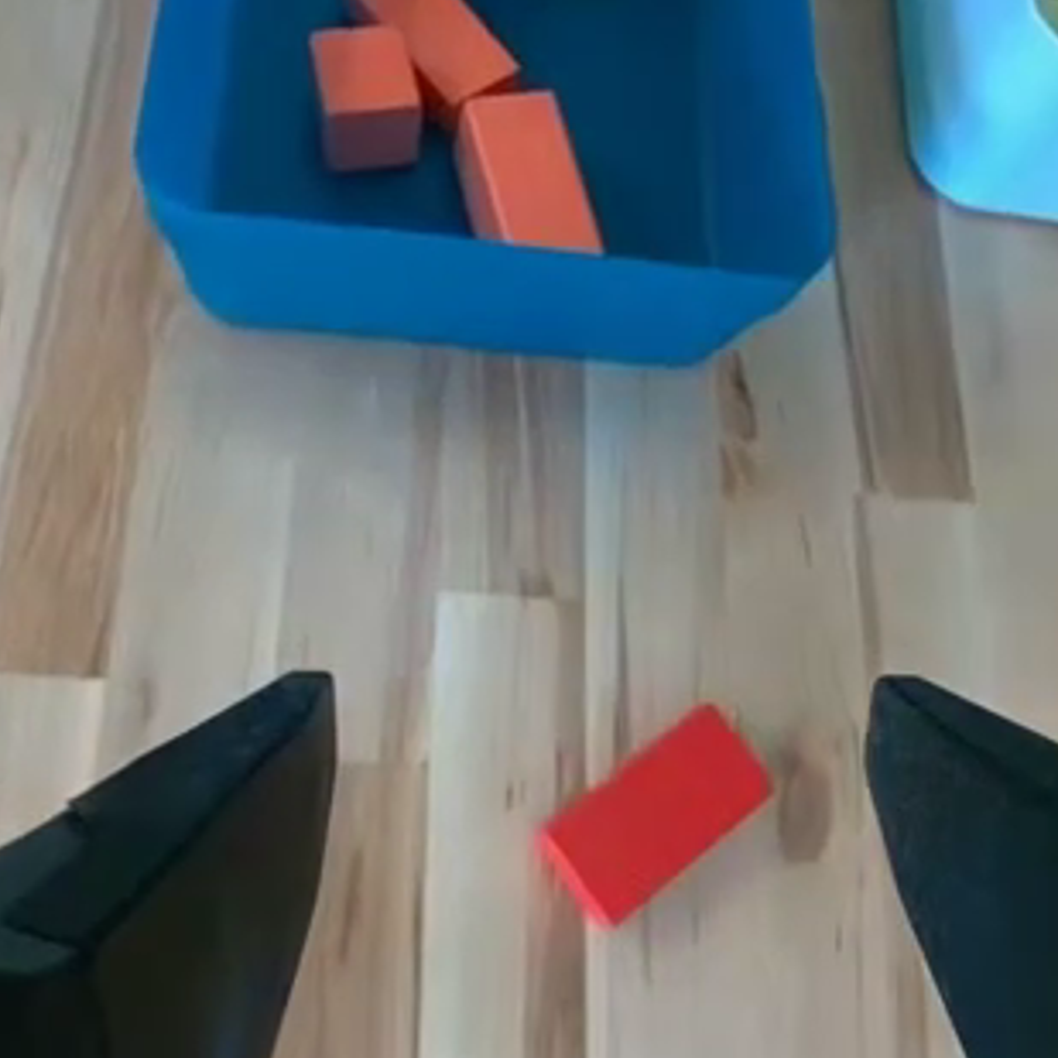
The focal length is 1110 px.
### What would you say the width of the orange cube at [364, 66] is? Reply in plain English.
For the orange cube at [364, 66], the width is 1.1 inches.

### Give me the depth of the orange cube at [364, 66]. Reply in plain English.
The distance from the camera to the orange cube at [364, 66] is 13.2 inches.

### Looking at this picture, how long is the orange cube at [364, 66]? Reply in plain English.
Based on the photo, the length of the orange cube at [364, 66] is estimated at 1.6 inches.

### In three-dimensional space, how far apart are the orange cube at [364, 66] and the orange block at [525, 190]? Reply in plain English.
The segment joining the orange cube at [364, 66] and the orange block at [525, 190] has a length of 2.5 inches.

